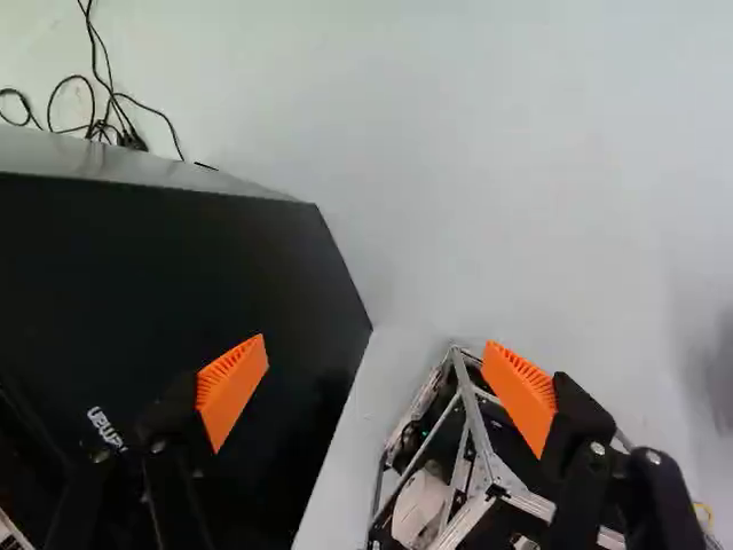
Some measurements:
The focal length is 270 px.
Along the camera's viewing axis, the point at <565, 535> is 7.7 centimeters out.
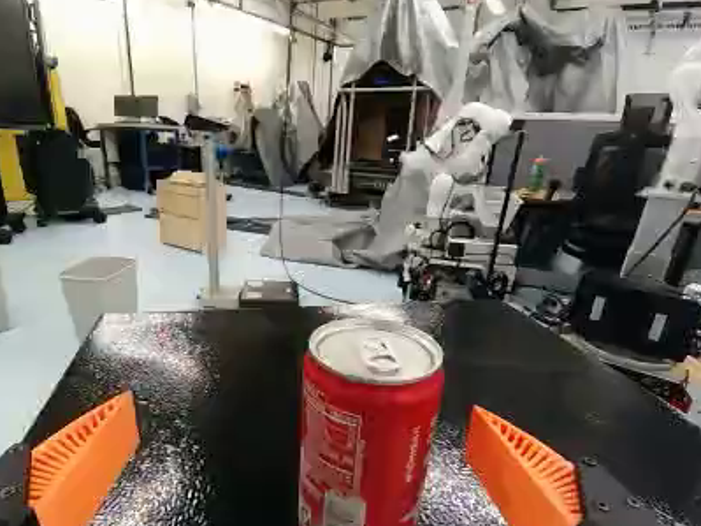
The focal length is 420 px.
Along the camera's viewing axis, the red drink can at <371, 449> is 15.3 centimeters out.
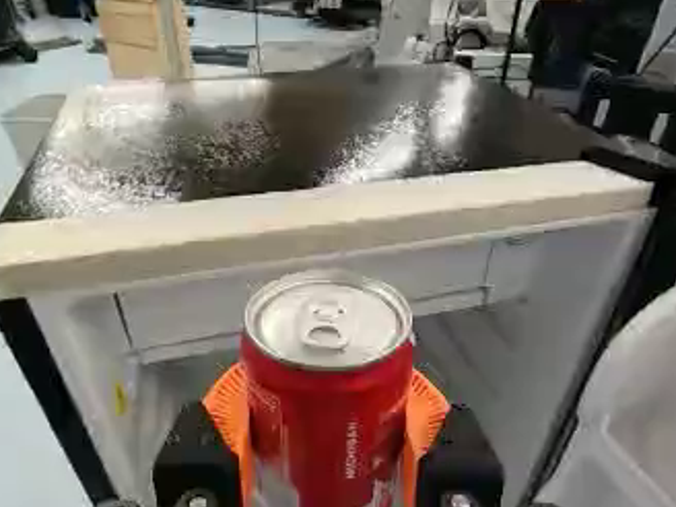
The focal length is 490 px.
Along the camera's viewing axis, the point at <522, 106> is 51.5 centimeters out.
